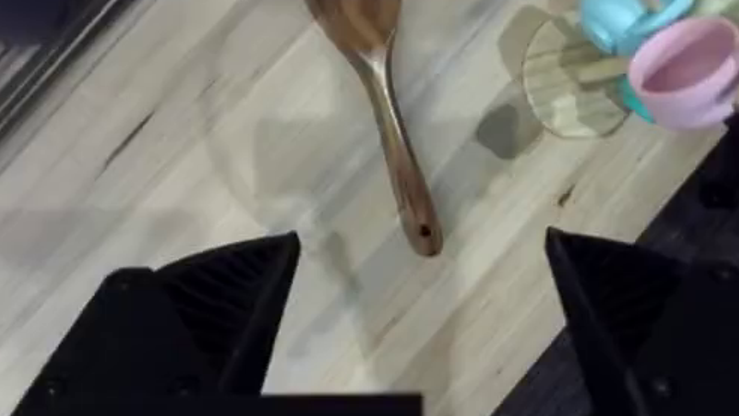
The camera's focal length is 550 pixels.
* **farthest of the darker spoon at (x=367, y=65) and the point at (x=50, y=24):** the darker spoon at (x=367, y=65)
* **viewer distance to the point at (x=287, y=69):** 39.3 cm
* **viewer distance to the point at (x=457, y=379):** 44.4 cm
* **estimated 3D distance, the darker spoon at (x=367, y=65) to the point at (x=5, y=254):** 26.7 cm
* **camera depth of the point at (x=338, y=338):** 42.3 cm
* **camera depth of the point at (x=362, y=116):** 40.7 cm
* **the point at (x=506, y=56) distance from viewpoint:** 42.1 cm
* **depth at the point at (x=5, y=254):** 37.6 cm
